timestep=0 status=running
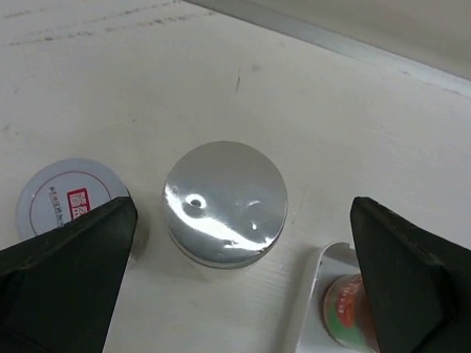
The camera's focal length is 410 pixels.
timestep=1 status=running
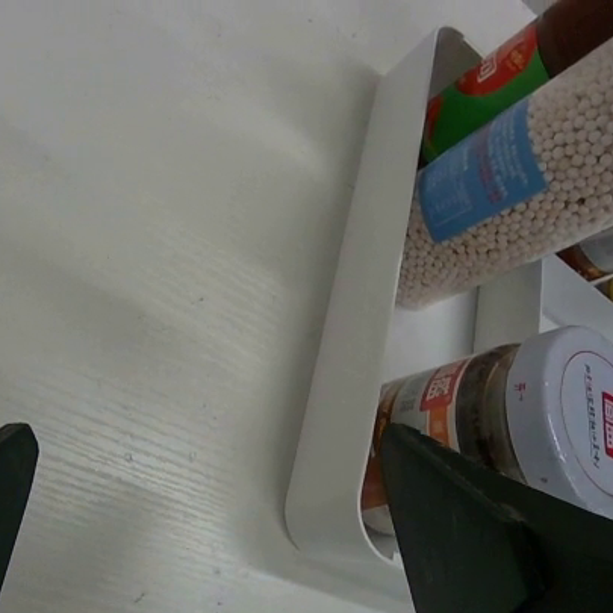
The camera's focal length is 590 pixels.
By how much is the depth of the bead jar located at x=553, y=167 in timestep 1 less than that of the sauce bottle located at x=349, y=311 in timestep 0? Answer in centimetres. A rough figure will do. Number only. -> 5
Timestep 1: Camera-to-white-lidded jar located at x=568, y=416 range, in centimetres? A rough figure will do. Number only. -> 17
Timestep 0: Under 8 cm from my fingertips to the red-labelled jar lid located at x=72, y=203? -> no
